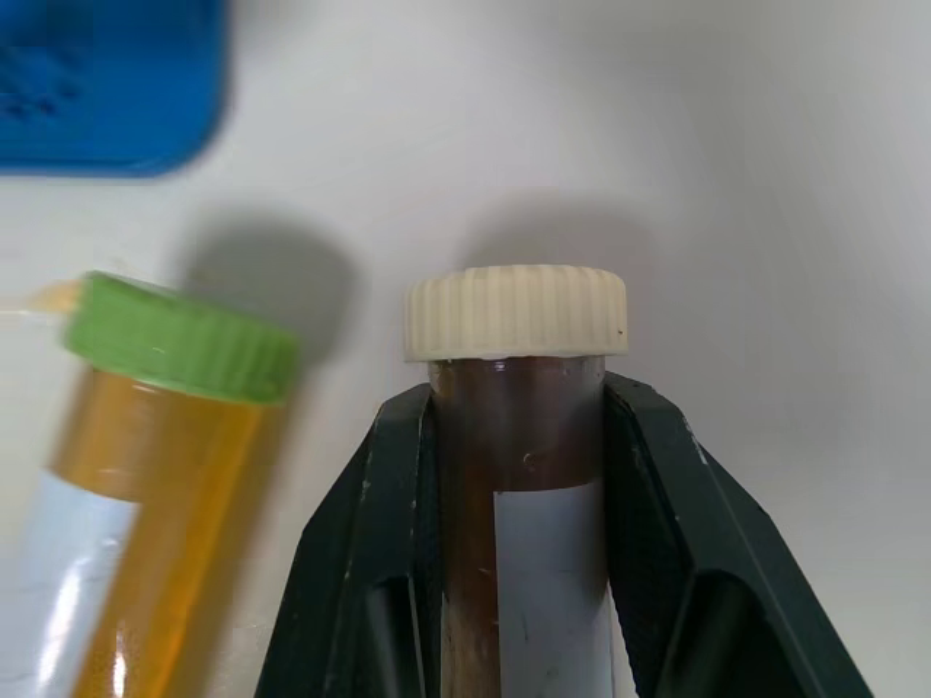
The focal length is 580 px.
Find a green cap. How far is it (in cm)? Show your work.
Position in the image: (160, 338)
Endpoints: (169, 388), (195, 301)
Size in the image = √((195 − 169)² + (388 − 301)²) = 91 px
Physical size ≈ 1.4 cm
Distance = focal length × physical size ÷ size in the image = 580 × 1.4 ÷ 91 = 8.9 cm
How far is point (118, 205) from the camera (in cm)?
10.9
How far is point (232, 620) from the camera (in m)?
0.103
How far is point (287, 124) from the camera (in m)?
0.110
